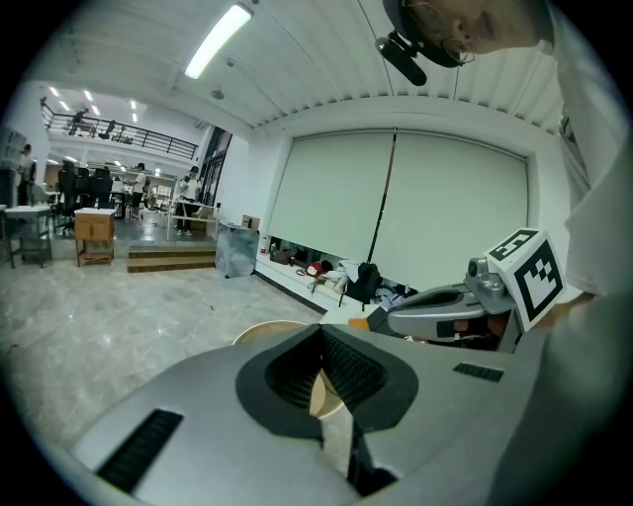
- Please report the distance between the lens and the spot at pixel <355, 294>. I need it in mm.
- about 1567 millimeters
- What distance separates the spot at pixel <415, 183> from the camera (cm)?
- about 143.9 centimeters
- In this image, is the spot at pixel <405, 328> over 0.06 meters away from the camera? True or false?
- true
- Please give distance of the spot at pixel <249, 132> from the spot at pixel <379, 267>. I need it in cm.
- about 359.8 centimeters
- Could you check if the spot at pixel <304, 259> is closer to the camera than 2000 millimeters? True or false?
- false
